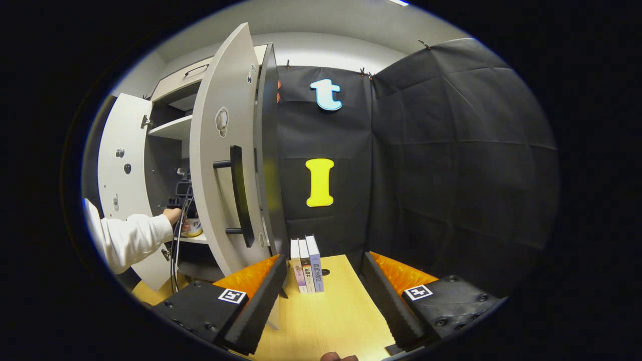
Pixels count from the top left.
From the camera, how far is pixel 413,119?
[1] 67.3 cm [2] 102.7 cm [3] 44.2 cm [4] 29.0 cm

[1] 67.3 cm

Pick the nearer of pixel 293,232 and pixel 407,206.
[1] pixel 293,232 [2] pixel 407,206

[2] pixel 407,206

Depth-wise, how much farther is pixel 440,150 than pixel 270,195?
[1] 11.5 cm [2] 8.2 cm

[2] 8.2 cm

Ranking pixel 391,80 and pixel 432,284 by distance from the camera, which comes out farther?
[1] pixel 391,80 [2] pixel 432,284

[1] pixel 391,80

Estimate how far pixel 440,150 lies from pixel 407,206 in the physical scene.
[1] 82.4 cm [2] 17.2 cm [3] 37.6 cm

[3] 37.6 cm

how far apart pixel 270,195 and pixel 413,119
[1] 78.0 cm [2] 48.5 cm

[1] 78.0 cm

